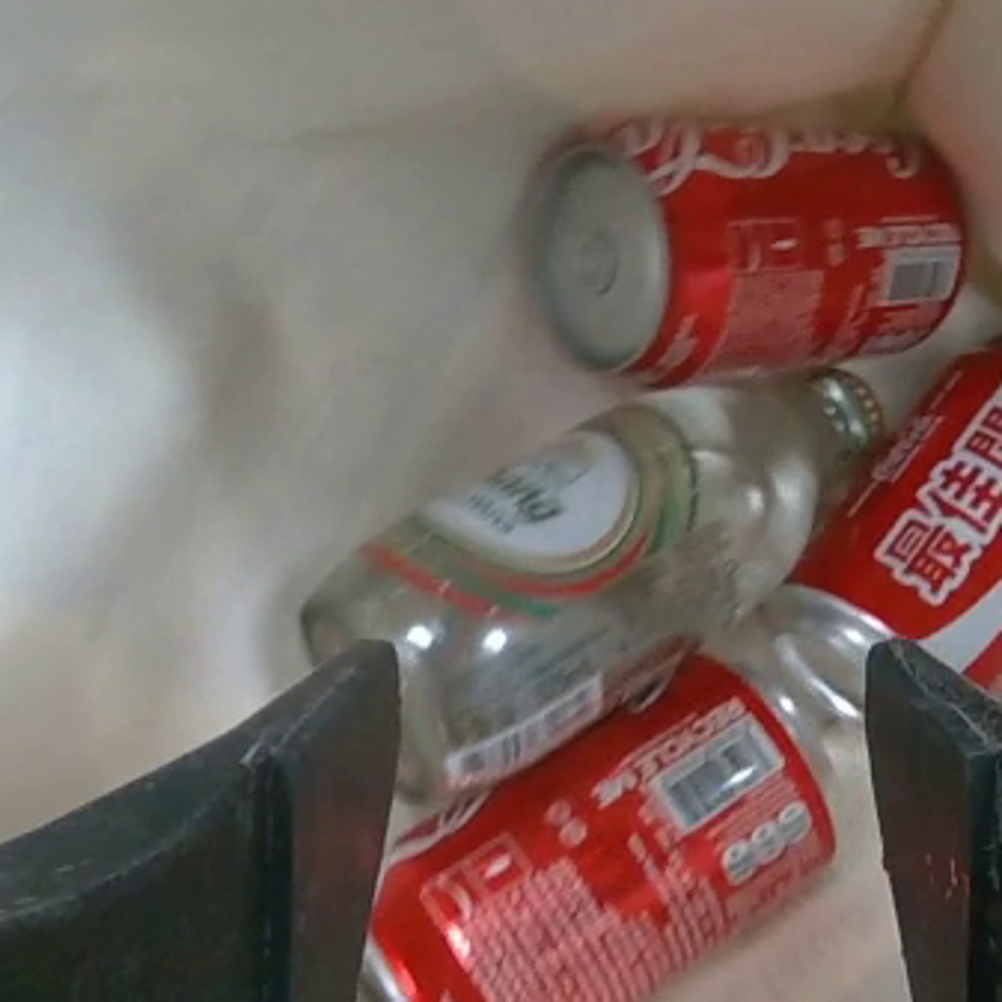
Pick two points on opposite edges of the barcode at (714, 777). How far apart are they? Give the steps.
Actual span ≈ 2.9 cm
Opposite edges: (666, 809), (768, 743)
Apparent span = √((768 − 666)² + (809 − 743)²) = 121 px
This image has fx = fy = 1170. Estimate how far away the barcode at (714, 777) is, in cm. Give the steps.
Depth = focal length × actual span ÷ apparent span = 1170 × 2.9 ÷ 121 = 28.0 cm
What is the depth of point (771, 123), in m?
0.305
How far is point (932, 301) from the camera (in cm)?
32.3
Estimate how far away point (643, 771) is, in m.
0.270
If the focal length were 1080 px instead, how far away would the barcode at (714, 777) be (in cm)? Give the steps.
Depth = focal length × actual span ÷ apparent span = 1080 × 2.9 ÷ 121 = 25.9 cm
